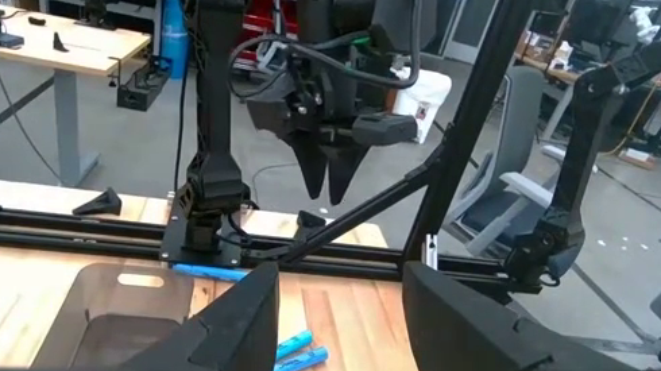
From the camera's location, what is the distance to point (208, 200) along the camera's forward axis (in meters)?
0.645

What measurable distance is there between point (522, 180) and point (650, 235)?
257.9 cm

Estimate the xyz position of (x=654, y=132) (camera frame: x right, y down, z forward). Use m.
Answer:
(3.518, -0.564, 4.965)

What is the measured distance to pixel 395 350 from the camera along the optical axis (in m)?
0.636

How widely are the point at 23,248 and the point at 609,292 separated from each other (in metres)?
2.891

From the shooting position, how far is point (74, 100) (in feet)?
6.620

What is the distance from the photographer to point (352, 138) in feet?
1.316

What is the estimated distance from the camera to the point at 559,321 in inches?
86.40

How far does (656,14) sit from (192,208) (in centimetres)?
556.5

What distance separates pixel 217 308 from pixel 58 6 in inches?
178.10

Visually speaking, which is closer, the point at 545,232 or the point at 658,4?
the point at 545,232

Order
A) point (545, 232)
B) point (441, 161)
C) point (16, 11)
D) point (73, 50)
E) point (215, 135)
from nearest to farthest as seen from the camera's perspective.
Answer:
point (215, 135)
point (441, 161)
point (545, 232)
point (73, 50)
point (16, 11)

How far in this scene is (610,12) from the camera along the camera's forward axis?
15.629ft

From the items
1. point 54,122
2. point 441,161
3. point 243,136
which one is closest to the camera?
point 441,161

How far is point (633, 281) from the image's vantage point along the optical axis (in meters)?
2.759

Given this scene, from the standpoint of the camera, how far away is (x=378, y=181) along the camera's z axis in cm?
317.6

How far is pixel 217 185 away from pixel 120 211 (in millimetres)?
238

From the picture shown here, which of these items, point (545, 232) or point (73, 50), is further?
point (73, 50)

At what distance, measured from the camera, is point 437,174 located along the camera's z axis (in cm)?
68.7

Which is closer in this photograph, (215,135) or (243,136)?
(215,135)

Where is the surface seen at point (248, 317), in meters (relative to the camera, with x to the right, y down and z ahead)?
(-0.014, 0.022, 0.072)

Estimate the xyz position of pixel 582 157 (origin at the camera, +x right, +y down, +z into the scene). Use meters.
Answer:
(0.411, -0.045, 0.741)

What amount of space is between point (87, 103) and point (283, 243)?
9.730ft
